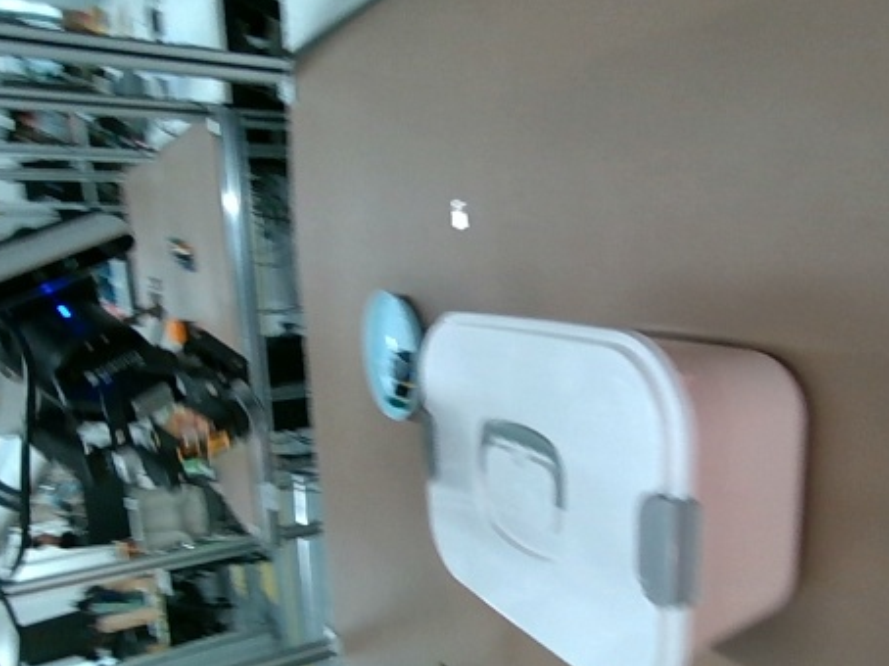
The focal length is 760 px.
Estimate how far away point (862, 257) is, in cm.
46.1
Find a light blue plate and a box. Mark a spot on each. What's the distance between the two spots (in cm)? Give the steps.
Light blue plate: pixel (388, 353), depth ≈ 107.3 cm
Box: pixel (602, 531), depth ≈ 46.8 cm
Gap in the image plane ≈ 31.9 cm
Depth gap = 107.3 - 46.8 = 60.5 cm
Distance = sqrt(gap in the image plane^2 + depth gap^2) = sqrt(31.9^2 + 60.5^2) = 68.4 cm
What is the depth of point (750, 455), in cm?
46.3
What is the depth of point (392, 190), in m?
1.030
